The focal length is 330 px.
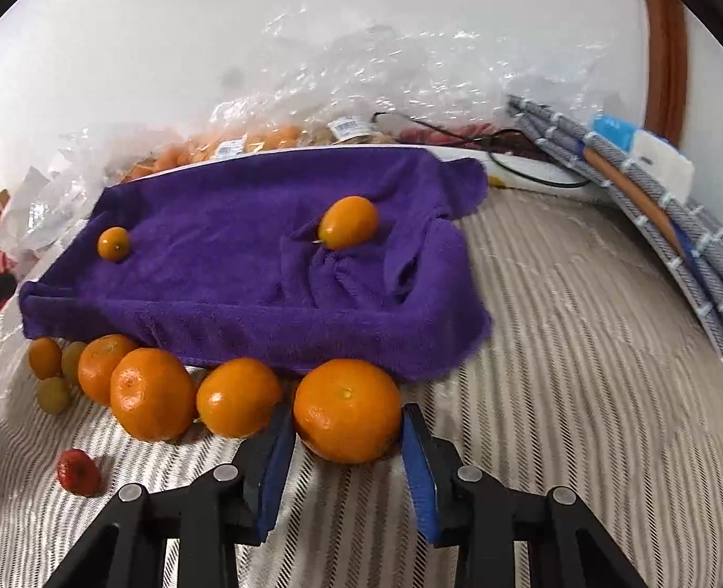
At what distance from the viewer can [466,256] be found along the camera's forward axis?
0.513 ft

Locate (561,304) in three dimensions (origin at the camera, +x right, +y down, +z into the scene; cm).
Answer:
(12.0, 0.3, 16.9)

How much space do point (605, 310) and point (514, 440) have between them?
116mm

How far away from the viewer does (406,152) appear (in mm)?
258

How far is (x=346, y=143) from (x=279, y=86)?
17.3 cm

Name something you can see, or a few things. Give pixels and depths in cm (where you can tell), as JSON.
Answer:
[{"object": "purple towel", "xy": [236, 266], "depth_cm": 20.5}, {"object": "red strawberry", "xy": [77, 472]}]

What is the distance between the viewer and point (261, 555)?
8.5 cm

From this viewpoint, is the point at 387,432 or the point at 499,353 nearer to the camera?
the point at 387,432

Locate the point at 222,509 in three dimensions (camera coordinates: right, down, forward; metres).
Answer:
(-0.032, 0.049, 0.058)

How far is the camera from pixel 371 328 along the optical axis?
0.12m

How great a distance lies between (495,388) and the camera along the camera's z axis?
0.438 ft

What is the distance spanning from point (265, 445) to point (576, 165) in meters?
0.31

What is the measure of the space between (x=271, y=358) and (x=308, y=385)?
0.03 metres

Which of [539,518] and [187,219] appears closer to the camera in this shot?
[539,518]

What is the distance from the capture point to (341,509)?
0.10 meters

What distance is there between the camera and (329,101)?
0.36 meters

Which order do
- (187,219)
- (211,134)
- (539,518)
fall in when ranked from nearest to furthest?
(539,518)
(187,219)
(211,134)

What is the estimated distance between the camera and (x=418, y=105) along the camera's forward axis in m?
0.31
